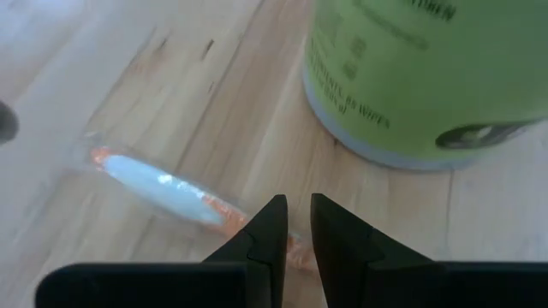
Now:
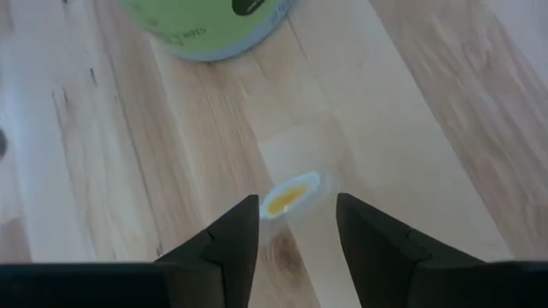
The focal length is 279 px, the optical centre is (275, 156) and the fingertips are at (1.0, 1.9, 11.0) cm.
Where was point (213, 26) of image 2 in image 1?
[399, 129]
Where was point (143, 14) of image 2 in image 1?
[353, 58]
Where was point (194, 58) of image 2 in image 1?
[327, 125]
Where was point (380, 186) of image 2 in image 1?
out of view
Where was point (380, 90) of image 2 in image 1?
out of view
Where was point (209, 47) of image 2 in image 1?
[363, 136]
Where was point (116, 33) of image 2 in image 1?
[266, 33]
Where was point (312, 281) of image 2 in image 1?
out of view
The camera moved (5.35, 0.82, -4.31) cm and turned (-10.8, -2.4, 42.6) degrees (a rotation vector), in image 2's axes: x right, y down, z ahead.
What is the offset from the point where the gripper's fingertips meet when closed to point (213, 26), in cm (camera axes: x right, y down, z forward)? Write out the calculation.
Same point in image 1: (399, 129)
Lens distortion: small
Without the rotation = (399, 129) rotated by (10.8, 2.4, -42.6) degrees = (346, -11)
Disparity in x = 346 - 213 = 133 px
Pixels from centre = 346 - 275 = 71 px
Depth = (focal length * move right - pixels from centre * move ahead) / disparity = (279 * 5.35 - 71 * (-4.31)) / 133 = (1492.65 - (-306.01)) / 133 = 1798.66 / 133 = 13.5 cm
Right of the camera = (x - centre x) * depth / focal length = (213 - 275) * 13.5 / 279 = -3.0 cm
Down from the camera = (y - centre y) * depth / focal length = (26 - 156) * 13.5 / 279 = -6.3 cm
From the fingertips = (right, down, depth) - fingertips = (-3.0, -6.3, 13.5) - (1.0, 1.9, 11.0) = (-4.0, -8.2, 2.5) cm
If I closed now, would that point be between the fingertips? no
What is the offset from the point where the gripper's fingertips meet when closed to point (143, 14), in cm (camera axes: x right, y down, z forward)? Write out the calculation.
Same point in image 1: (353, 58)
Lens distortion: small
Without the rotation = (353, 58) rotated by (10.8, 2.4, -42.6) degrees = (256, -38)
Disparity in x = 256 - 143 = 113 px
Pixels from centre = 256 - 275 = -19 px
Depth = (focal length * move right - pixels from centre * move ahead) / disparity = (279 * 5.35 - (-19) * (-4.31)) / 113 = (1492.65 - 81.89) / 113 = 1410.76 / 113 = 12.5 cm
Right of the camera: about -6.0 cm
Down from the camera: about -6.5 cm
From the fingertips = (right, down, depth) - fingertips = (-6.0, -6.5, 12.5) - (1.0, 1.9, 11.0) = (-7.0, -8.4, 1.5) cm
If I closed now, would that point be between the fingertips? no
